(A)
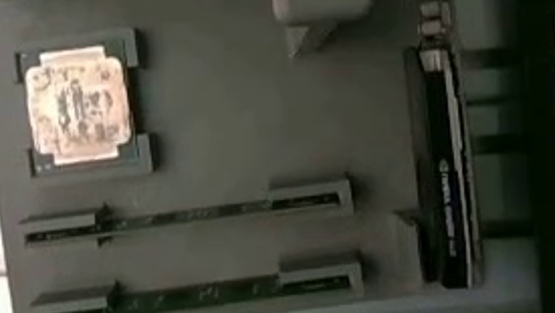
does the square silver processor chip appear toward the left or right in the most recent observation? Left
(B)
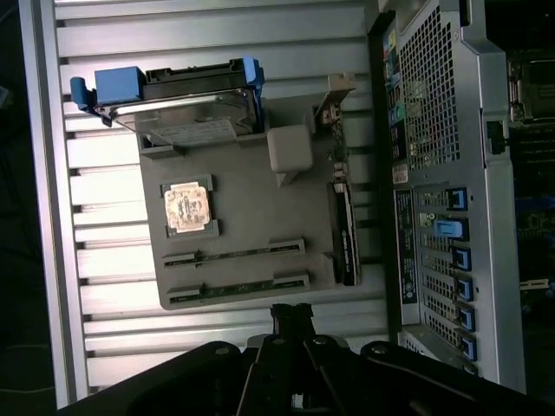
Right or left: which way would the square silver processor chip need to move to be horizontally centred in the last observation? Right
